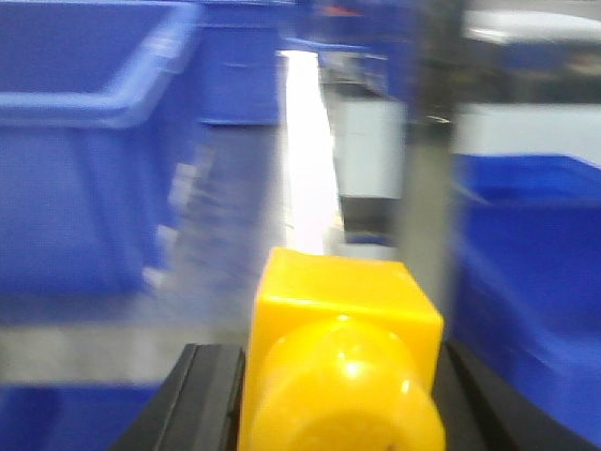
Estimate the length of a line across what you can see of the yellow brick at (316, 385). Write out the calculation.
Real size ≈ 3.3 cm
Edge pixels: (244, 380), (432, 394)
Size in the image = sqrt((432 - 244)^2 + (394 - 380)^2) = 189 px
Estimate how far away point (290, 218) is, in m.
0.548
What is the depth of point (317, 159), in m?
0.724
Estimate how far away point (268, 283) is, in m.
0.097
